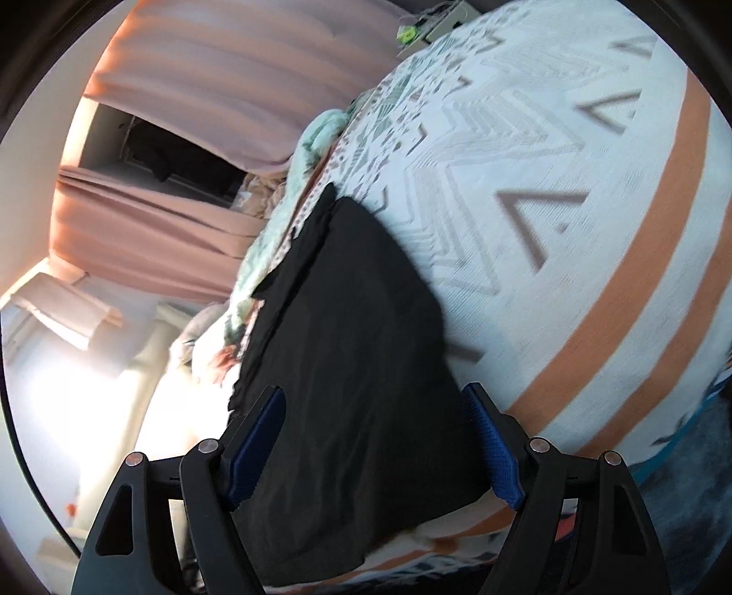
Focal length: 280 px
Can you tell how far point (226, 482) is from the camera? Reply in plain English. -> Around 5.8 centimeters.
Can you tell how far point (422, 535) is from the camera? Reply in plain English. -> About 10.6 centimeters from the camera.
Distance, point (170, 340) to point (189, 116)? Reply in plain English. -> Around 147.8 centimeters, point to point.
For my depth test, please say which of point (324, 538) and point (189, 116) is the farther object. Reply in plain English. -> I think point (189, 116).
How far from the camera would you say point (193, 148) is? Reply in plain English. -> Depth: 154.4 centimeters.
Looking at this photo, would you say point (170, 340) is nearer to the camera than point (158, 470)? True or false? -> False.
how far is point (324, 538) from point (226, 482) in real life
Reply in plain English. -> That's roughly 12.5 centimeters.
